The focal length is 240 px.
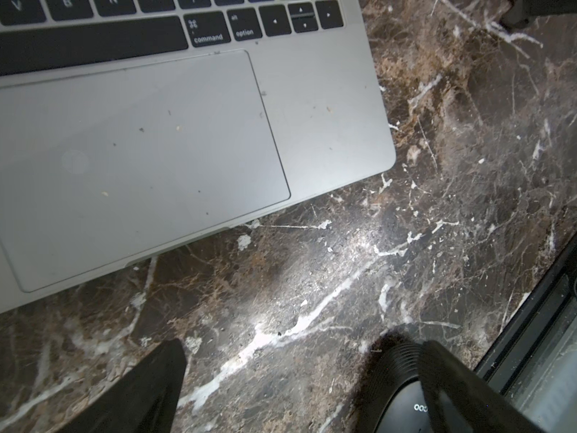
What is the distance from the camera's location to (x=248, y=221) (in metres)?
0.144

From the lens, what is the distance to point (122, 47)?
125 mm

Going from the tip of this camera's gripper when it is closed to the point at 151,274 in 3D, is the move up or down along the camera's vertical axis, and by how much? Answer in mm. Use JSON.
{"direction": "up", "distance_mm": 20}

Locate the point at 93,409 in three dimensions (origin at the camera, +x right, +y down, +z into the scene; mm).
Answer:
(-50, 47, 65)

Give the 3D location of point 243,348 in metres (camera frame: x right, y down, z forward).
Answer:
(-0.028, 0.078, 0.155)

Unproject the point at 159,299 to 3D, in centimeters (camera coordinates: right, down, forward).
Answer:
(-7.2, 4.4, 14.1)

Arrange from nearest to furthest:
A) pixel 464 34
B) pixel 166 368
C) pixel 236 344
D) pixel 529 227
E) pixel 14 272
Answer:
pixel 166 368 < pixel 14 272 < pixel 236 344 < pixel 464 34 < pixel 529 227

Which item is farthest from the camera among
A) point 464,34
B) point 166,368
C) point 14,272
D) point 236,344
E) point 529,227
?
point 529,227

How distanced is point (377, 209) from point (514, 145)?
166mm

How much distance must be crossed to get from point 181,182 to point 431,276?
19.9cm

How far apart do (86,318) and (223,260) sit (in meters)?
0.073

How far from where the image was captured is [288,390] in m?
0.164

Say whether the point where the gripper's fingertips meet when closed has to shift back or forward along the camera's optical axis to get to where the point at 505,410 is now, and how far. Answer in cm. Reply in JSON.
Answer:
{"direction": "back", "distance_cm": 3.6}

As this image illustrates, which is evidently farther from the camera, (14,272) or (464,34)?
(464,34)

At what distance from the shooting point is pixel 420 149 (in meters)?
0.190

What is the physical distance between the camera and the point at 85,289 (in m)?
0.131

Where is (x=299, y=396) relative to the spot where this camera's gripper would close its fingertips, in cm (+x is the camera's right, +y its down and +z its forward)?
(0.3, 6.6, 7.1)

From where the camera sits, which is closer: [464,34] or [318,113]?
[318,113]

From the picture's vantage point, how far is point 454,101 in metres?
0.199

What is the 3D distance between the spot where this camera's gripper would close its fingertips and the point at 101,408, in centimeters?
6.1

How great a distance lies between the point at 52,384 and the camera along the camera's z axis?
12.8cm

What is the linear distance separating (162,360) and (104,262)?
0.229 ft

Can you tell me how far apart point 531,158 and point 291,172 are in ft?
0.837

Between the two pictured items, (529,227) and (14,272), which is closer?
(14,272)

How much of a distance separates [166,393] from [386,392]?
14.4 cm

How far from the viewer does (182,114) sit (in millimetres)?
134

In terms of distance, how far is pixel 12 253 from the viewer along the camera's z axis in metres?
0.116
